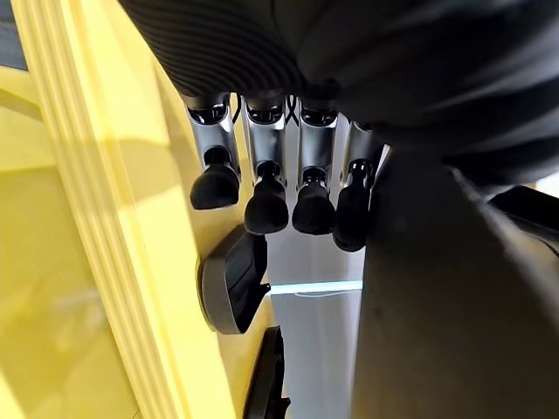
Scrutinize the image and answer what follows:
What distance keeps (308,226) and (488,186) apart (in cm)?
6.9

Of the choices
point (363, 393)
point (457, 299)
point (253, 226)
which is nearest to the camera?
point (457, 299)

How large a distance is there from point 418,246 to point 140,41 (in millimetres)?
190

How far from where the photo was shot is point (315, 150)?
13.0cm

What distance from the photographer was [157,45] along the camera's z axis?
7.5 centimetres

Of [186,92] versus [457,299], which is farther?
[186,92]

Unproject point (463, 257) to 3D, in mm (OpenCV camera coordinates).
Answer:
(41, 8, 64)

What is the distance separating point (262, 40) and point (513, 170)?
0.227 ft

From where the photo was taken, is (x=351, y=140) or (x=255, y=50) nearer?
(x=255, y=50)

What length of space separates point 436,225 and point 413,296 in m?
0.02

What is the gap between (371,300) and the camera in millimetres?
95

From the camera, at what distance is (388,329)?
84 mm

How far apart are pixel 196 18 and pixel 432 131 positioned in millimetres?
62

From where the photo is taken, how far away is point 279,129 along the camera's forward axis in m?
0.13

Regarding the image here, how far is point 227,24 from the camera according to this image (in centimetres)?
6.5

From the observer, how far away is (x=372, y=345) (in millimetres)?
90

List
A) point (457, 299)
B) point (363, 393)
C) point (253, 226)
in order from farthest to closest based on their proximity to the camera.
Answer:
point (253, 226), point (363, 393), point (457, 299)

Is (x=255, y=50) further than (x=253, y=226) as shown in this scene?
No

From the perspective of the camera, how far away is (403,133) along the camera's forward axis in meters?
0.07

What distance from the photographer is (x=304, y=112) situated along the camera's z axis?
0.393 feet

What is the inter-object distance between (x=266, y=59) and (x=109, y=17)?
0.404 feet

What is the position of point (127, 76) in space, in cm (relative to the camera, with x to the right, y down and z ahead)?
(-8.6, -8.2, 15.1)

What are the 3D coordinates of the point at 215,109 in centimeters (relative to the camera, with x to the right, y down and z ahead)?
(-2.8, -4.6, 10.9)
